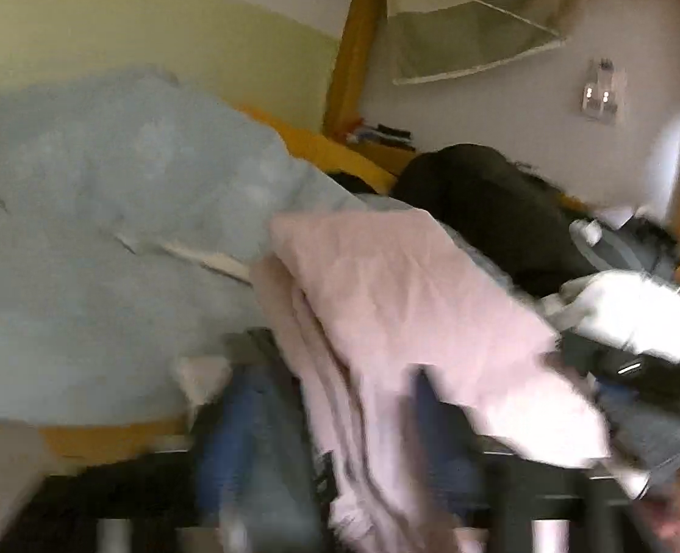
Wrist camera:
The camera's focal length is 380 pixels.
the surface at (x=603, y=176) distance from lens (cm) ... 64.0
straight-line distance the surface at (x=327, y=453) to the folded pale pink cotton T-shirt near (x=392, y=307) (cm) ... 6.7
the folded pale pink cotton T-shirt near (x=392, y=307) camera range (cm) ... 15.8
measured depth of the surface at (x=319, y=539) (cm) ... 11.5
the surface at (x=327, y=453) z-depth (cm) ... 11.8
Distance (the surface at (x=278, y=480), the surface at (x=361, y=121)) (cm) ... 105.7
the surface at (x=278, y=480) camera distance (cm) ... 13.4
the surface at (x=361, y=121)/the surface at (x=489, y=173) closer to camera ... surface at (x=489, y=173)
